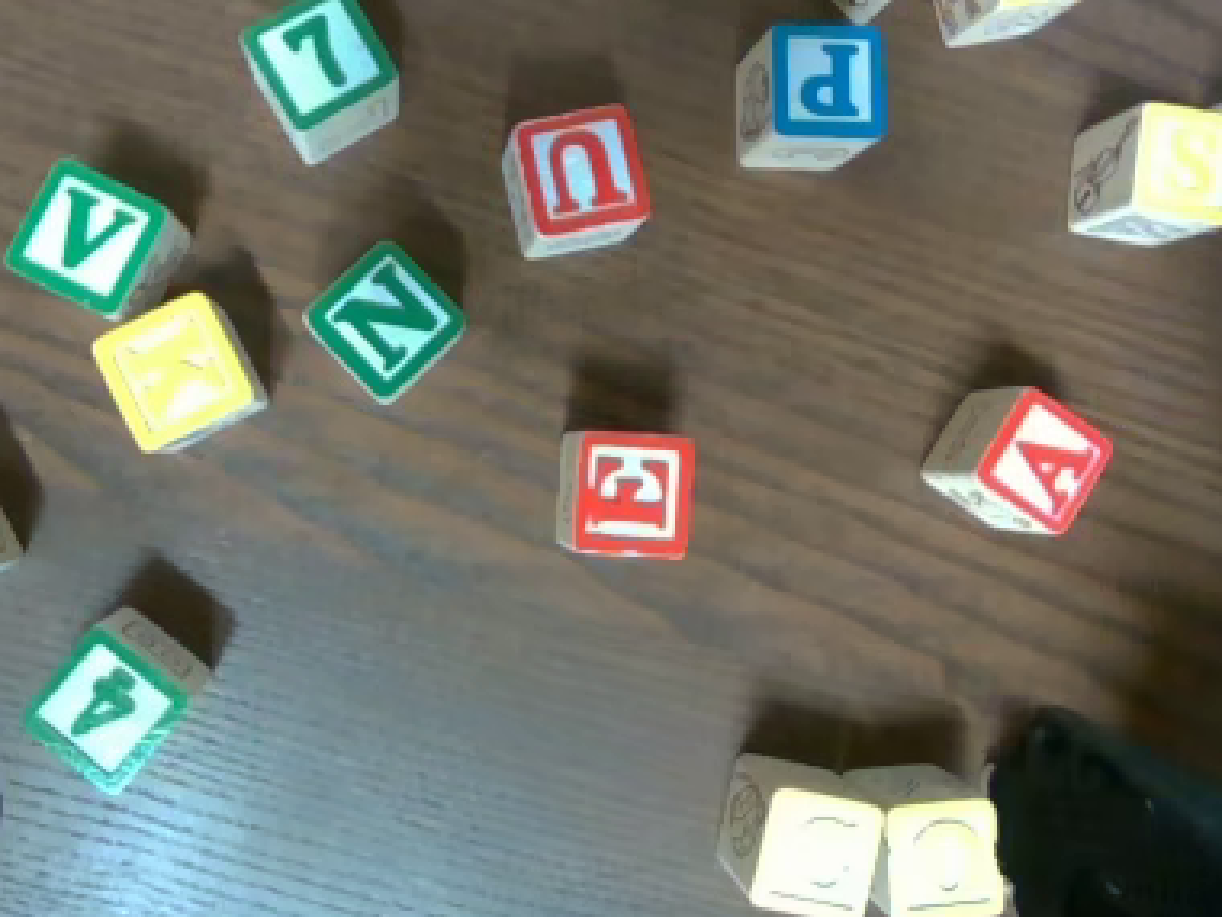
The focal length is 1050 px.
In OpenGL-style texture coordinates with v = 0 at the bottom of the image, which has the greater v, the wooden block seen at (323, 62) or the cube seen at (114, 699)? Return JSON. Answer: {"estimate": "the wooden block"}
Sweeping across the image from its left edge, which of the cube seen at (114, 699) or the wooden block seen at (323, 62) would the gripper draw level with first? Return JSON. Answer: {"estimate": "the cube"}
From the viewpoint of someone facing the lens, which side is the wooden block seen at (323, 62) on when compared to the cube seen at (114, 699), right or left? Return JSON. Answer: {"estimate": "left"}
